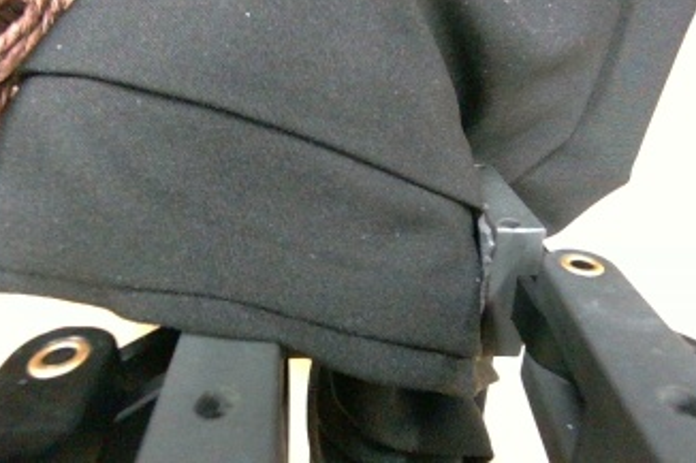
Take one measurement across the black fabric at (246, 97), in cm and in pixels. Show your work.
Physical size: about 13.1 cm
Edges: (39, 49), (617, 183)
Apparent size = sqrt((617 - 39)^2 + (183 - 49)^2) = 593 px
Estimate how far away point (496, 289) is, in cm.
8.2
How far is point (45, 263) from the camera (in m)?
0.069
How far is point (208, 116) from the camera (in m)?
0.071
